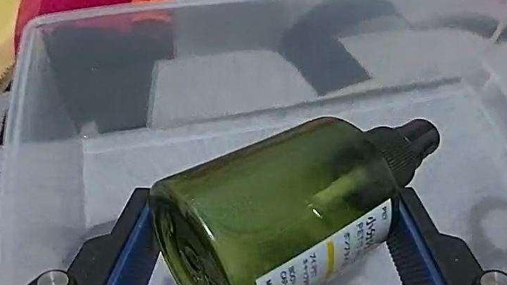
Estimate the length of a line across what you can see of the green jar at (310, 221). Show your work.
True span: about 3.8 cm
Edges: (277, 135), (332, 276)
Span in pixels = sqrt((332 - 277)^2 + (276 - 135)^2) = 151 px
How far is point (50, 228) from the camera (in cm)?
12.9
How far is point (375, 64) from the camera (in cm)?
23.1
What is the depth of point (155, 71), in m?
0.187
